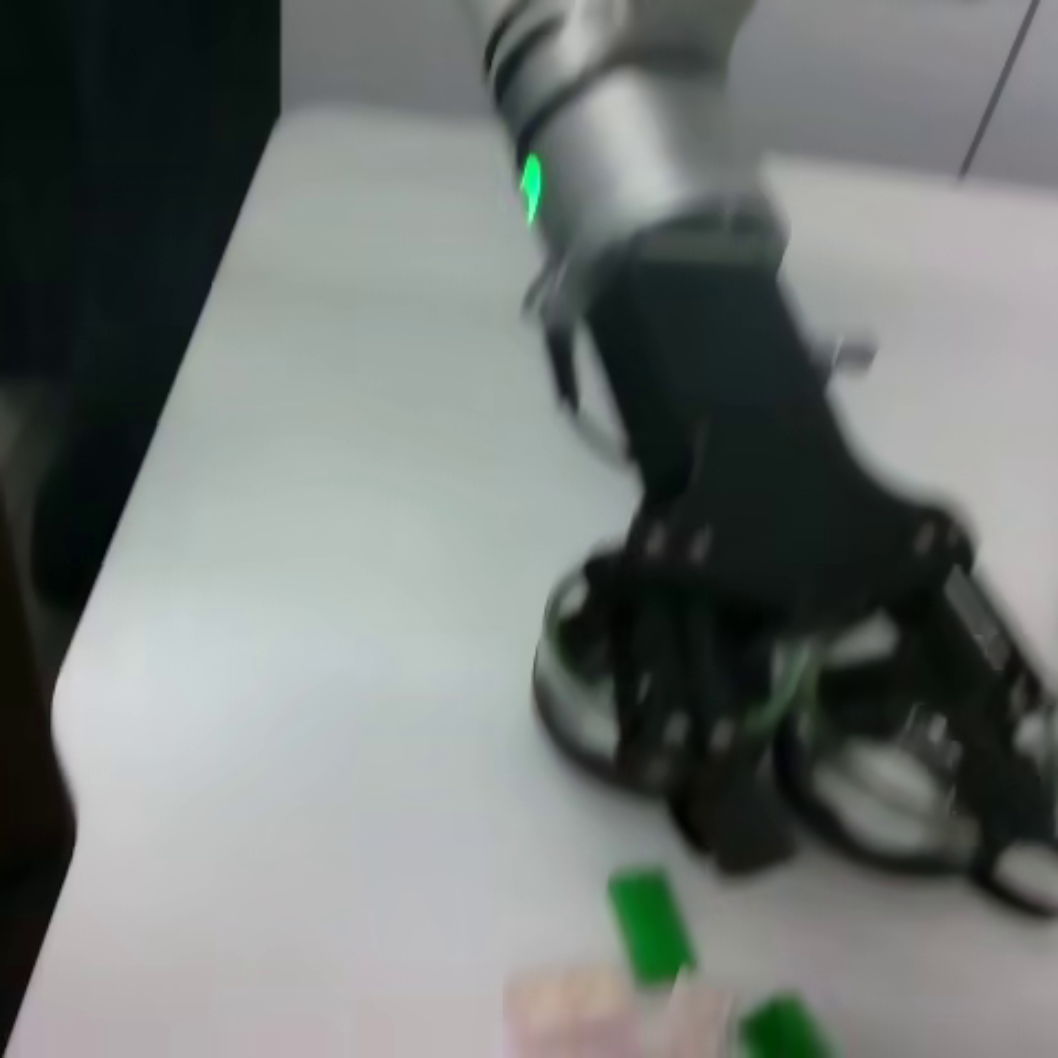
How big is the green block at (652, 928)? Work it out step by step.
Physical size ≈ 3.1 cm
Edges: (633, 871), (671, 984)
Size in pixels = sqrt((671 - 633)^2 + (984 - 871)^2) = 119 px
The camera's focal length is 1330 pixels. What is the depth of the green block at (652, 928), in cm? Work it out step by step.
Distance from the camera = focal length * physical size / size in pixels = 1330 * 3.1 / 119 = 34.6 cm
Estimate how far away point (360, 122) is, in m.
0.640
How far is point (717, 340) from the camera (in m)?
0.301
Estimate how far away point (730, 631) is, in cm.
28.5
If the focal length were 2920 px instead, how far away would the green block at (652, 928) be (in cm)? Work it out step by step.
Distance from the camera = focal length * physical size / size in pixels = 2920 * 3.1 / 119 = 76.1 cm
